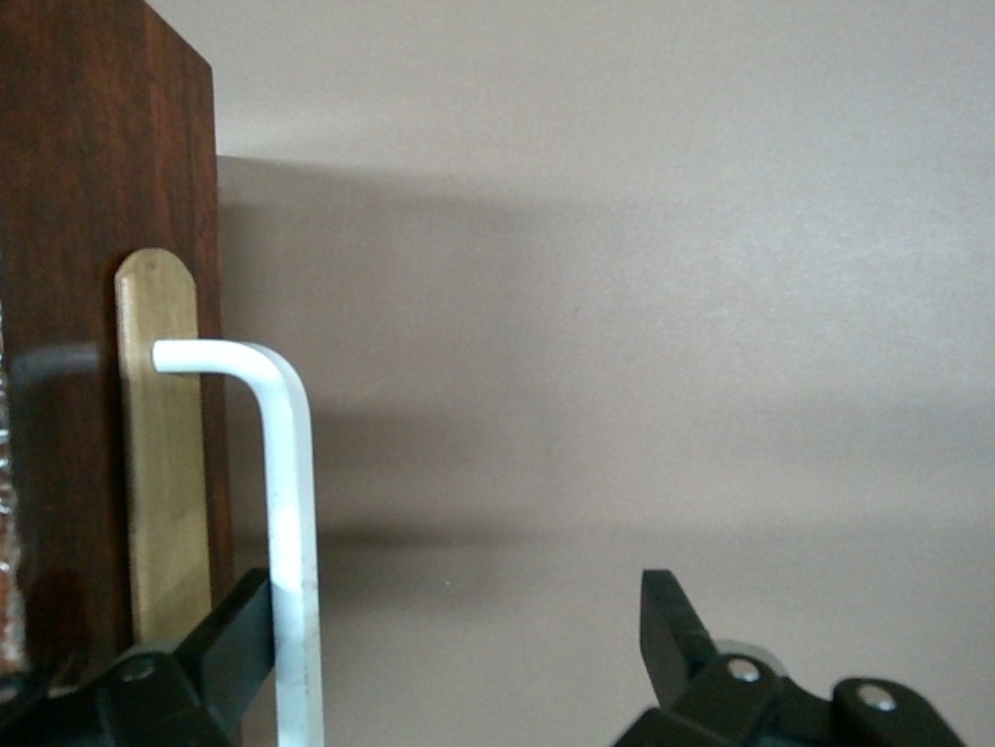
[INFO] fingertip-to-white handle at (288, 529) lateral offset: left 38 millimetres
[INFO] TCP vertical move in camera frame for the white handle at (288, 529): up
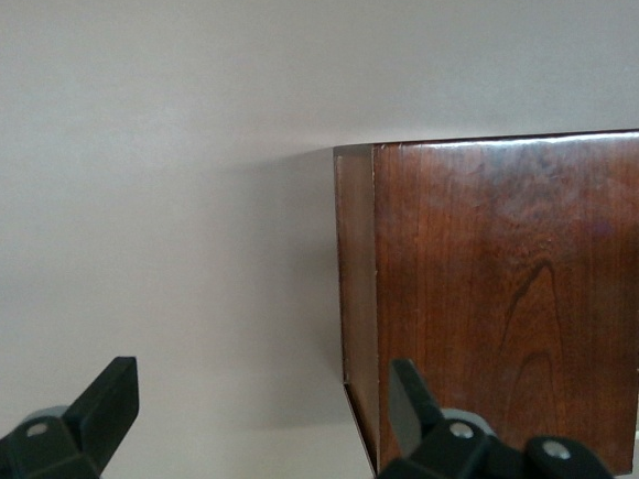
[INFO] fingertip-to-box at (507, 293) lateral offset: right 211 millimetres
